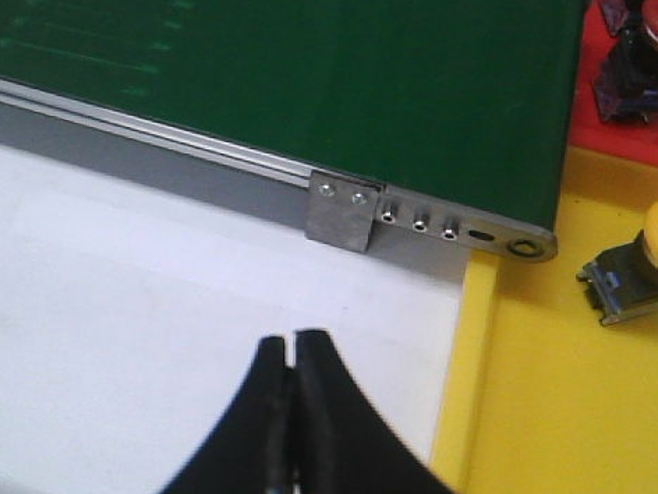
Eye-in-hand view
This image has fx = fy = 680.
(1) The yellow tray at [588, 436]: offset from the fingertips, in the hand frame, in inches?
Solution: Looks like 5.4 inches to the right, 5.8 inches down and 6.7 inches forward.
